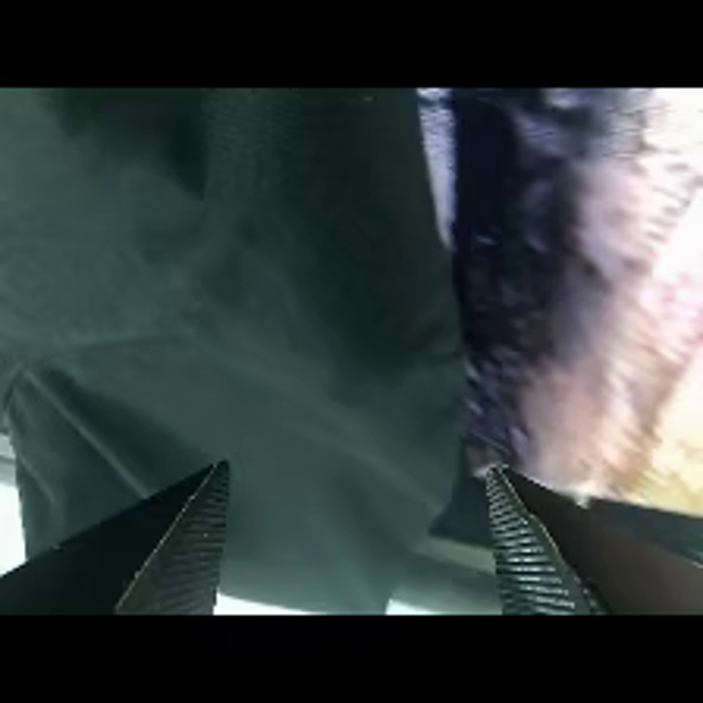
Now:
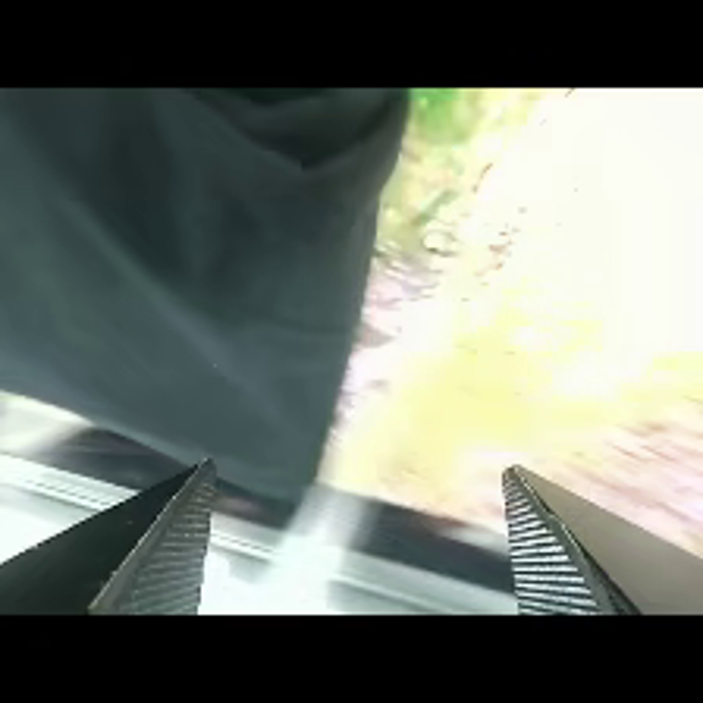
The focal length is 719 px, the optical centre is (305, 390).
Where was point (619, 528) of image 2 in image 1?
on the gripper
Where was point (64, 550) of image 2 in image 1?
on the gripper
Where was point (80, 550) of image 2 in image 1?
on the gripper
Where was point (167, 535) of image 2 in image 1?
on the gripper
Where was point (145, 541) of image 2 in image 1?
on the gripper
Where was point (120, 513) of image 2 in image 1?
on the gripper
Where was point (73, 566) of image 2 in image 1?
on the gripper
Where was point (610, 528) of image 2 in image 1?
on the gripper
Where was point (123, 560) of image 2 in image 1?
on the gripper
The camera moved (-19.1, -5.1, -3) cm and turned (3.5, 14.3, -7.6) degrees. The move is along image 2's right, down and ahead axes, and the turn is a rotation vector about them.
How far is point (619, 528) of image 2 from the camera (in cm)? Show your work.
In image 1: it moves with the camera, so can't triangulate
Estimated depth ≈ 13.6 cm
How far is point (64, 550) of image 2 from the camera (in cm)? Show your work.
In image 1: it moves with the camera, so can't triangulate
Estimated depth ≈ 12.3 cm
